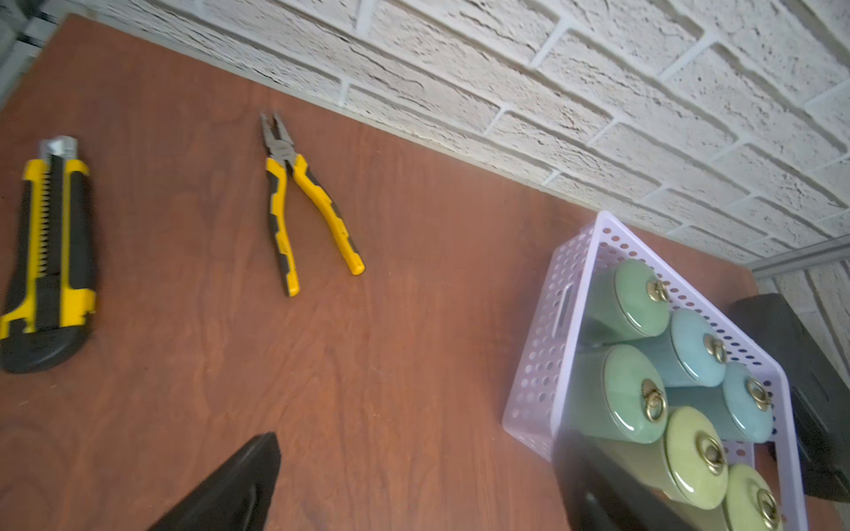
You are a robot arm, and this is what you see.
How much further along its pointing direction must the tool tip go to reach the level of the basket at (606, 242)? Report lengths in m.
0.300 meters from the fingertips.
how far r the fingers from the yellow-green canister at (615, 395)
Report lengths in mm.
approx 247 millimeters
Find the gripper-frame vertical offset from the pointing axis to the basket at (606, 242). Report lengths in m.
The up/down move of the end effector in its own frame that lines it up with the basket at (606, 242) is 0.056 meters down.
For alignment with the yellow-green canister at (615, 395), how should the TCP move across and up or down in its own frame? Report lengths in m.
It's 0.174 meters to the right and 0.123 meters down in the gripper's frame.
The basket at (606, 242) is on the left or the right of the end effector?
right
